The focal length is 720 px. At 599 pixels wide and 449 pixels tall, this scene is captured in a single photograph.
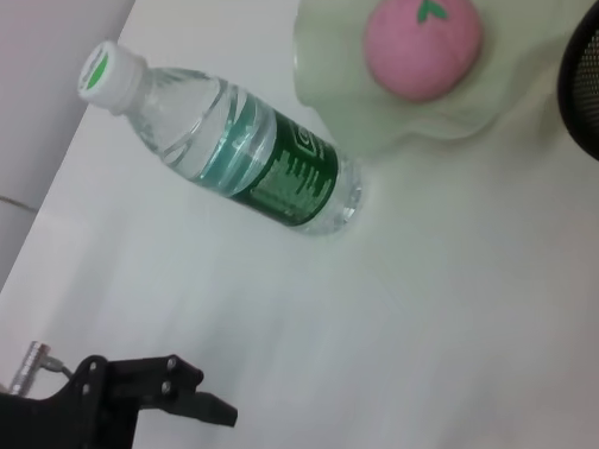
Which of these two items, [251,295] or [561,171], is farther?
[251,295]

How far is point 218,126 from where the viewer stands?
1.232 ft

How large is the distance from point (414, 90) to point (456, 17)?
44mm

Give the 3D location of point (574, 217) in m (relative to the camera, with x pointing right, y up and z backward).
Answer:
(0.131, 0.003, -0.345)

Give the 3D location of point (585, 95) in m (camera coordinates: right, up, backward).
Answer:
(0.102, 0.046, -0.259)

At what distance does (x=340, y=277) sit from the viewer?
0.438 m

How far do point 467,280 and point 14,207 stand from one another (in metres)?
0.591

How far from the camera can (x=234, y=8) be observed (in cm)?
63.6

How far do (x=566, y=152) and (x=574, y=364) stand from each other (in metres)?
0.106

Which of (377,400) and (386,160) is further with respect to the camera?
(386,160)

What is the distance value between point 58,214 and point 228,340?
1.096ft

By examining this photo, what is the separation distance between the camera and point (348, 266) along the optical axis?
1.433 feet

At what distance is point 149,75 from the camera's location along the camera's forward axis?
1.184ft

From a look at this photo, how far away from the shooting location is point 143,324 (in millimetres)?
568

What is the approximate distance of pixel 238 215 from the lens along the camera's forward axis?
0.532 m

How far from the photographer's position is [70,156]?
2.535 ft

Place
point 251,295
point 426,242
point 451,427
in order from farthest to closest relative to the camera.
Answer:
point 251,295
point 426,242
point 451,427

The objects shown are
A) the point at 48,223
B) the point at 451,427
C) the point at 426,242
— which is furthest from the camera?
the point at 48,223

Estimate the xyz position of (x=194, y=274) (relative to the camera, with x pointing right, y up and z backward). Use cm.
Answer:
(-8.0, -3.8, -54.5)

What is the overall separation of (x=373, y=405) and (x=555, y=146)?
0.543 ft

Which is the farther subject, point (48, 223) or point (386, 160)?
point (48, 223)

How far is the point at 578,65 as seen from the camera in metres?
0.257

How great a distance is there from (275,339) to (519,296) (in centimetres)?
16.9
